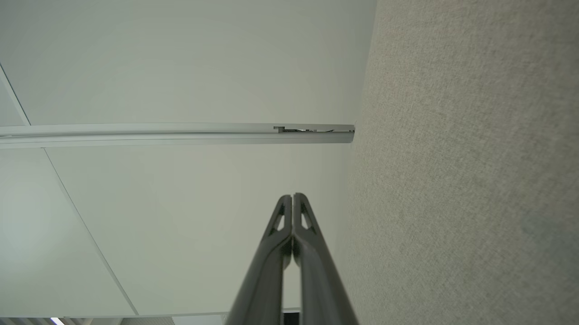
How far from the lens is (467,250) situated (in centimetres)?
14.5

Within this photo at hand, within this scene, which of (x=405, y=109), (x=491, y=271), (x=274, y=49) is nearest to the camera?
(x=491, y=271)

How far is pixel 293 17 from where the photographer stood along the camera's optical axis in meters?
0.576

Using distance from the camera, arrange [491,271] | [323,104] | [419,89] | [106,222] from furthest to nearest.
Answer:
[106,222], [323,104], [419,89], [491,271]

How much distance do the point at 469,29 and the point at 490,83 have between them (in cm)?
4.7

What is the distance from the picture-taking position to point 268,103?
2.204 feet

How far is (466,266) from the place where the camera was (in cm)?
14.5

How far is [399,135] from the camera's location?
0.750ft

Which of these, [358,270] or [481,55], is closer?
[481,55]

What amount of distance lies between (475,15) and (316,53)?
0.539 metres

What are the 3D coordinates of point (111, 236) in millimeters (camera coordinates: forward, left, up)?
(859, 696, -219)

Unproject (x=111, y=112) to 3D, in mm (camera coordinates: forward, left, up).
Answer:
(657, 535, 208)

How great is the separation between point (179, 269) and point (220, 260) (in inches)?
7.45

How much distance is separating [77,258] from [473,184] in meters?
1.288

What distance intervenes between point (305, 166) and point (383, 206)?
20.95 inches

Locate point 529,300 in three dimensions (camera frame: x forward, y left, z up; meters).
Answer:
(0.107, -0.123, -0.062)

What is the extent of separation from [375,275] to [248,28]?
642 millimetres

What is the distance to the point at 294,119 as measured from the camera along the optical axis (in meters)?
0.699

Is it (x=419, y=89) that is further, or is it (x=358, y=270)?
(x=358, y=270)

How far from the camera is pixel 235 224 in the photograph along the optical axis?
87.1 centimetres

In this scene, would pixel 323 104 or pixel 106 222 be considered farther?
pixel 106 222

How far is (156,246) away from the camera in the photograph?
89.6cm

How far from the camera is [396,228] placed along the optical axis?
0.740 ft
